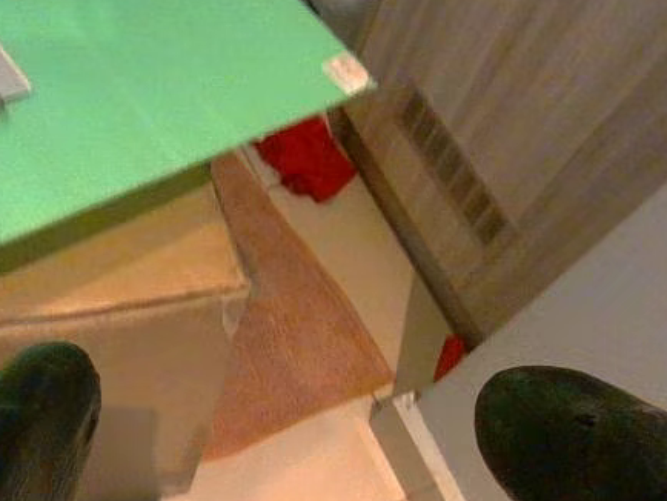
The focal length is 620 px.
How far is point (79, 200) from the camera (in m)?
0.303
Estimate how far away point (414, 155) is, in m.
0.872
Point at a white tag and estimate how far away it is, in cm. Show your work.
Location: (343, 68)
Endpoints: (332, 58), (363, 89)
Size in the image = √((363 - 332)² + (89 - 58)²) = 44 px
Physical size ≈ 2.7 cm
Distance from the camera = focal length · physical size / size in the image = 620 · 2.7 / 44 = 38.0 cm
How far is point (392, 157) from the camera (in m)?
0.915
